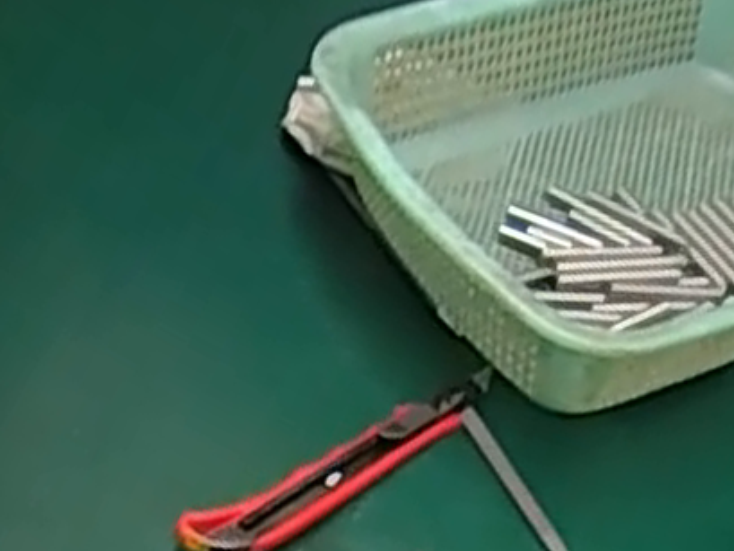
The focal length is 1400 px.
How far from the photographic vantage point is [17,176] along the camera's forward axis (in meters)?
0.689

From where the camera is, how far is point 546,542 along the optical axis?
534mm

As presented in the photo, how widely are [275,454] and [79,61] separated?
0.304 metres

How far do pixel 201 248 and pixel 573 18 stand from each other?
21.8cm

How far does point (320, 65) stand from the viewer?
618 millimetres

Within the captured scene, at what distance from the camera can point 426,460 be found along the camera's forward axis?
1.846ft

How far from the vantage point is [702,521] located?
1.816 ft

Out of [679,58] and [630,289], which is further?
[679,58]

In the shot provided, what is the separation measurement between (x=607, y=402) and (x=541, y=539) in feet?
0.217

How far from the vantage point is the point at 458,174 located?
676mm

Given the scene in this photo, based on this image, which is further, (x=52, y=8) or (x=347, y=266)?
(x=52, y=8)

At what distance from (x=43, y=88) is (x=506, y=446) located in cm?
33.1

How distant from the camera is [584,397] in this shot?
0.557 meters

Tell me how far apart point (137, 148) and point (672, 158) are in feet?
0.907

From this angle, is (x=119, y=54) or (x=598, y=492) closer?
(x=598, y=492)

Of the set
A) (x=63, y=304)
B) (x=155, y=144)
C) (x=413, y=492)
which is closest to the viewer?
(x=413, y=492)

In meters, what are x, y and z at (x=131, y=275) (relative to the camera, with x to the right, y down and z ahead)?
(-0.107, 0.000, 0.644)

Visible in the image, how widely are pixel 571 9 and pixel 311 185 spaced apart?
0.157 meters

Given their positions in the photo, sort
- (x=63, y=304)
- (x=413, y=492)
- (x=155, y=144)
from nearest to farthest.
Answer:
(x=413, y=492) < (x=63, y=304) < (x=155, y=144)

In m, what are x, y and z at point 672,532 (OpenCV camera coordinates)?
(0.119, 0.100, 0.545)

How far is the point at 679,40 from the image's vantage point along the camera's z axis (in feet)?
2.442

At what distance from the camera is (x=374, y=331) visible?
617 mm

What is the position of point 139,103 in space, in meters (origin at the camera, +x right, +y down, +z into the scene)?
(-0.120, -0.091, 0.738)
